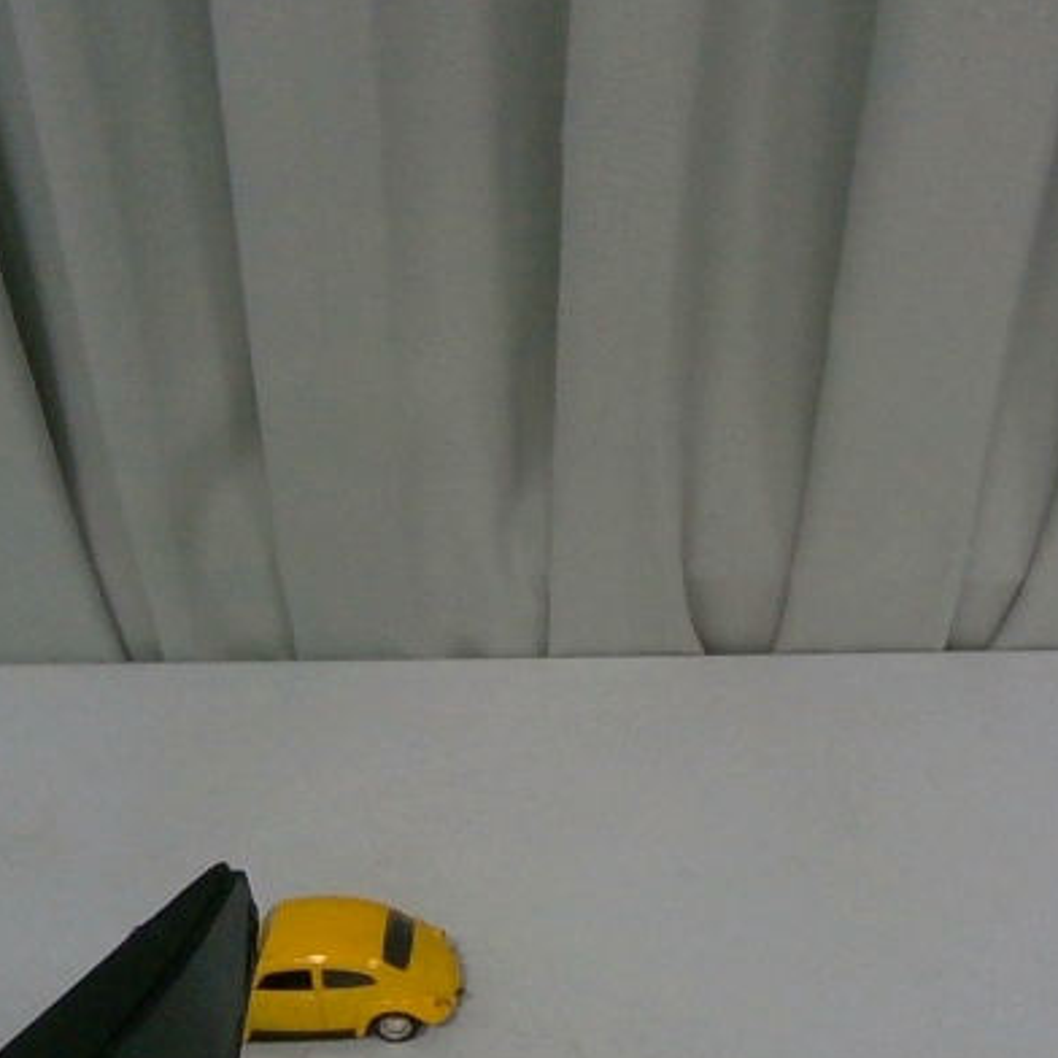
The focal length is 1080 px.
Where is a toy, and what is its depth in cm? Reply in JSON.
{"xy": [352, 967], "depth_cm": 37.5}
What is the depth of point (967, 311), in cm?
48.1
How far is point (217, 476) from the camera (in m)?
0.558
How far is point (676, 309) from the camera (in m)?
0.493
